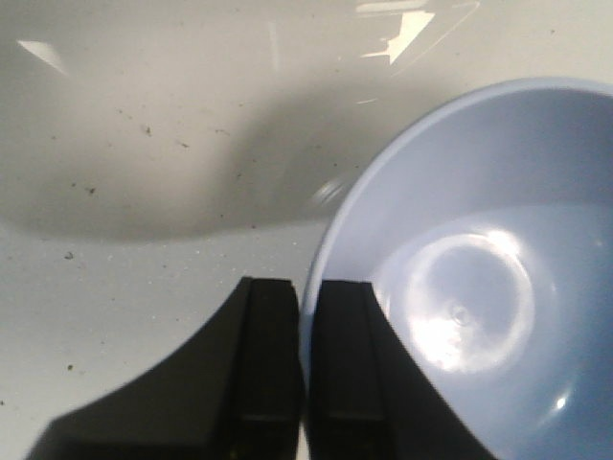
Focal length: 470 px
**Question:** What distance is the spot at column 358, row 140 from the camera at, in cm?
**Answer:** 17.6 centimetres from the camera.

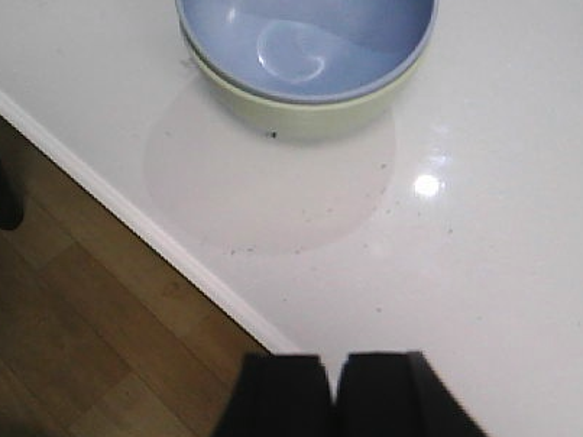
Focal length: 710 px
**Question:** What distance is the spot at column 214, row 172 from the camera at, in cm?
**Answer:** 39.7 centimetres from the camera.

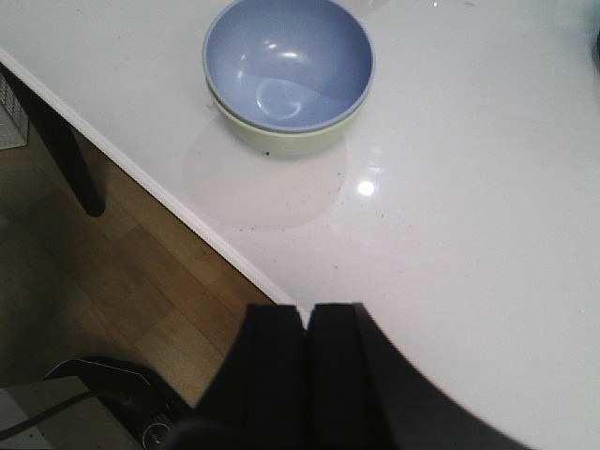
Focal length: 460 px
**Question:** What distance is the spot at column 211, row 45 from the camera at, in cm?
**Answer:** 36.6 centimetres from the camera.

